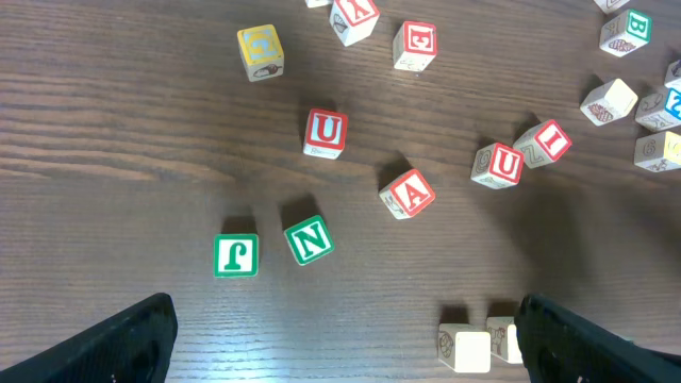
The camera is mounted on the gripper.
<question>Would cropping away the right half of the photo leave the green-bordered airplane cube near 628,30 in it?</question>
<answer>no</answer>
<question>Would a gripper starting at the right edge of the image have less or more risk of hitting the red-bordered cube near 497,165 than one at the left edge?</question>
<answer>more</answer>
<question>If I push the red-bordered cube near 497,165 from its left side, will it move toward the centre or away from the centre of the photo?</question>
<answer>away from the centre</answer>
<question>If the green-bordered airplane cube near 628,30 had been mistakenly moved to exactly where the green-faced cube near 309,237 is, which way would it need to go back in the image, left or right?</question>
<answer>right</answer>
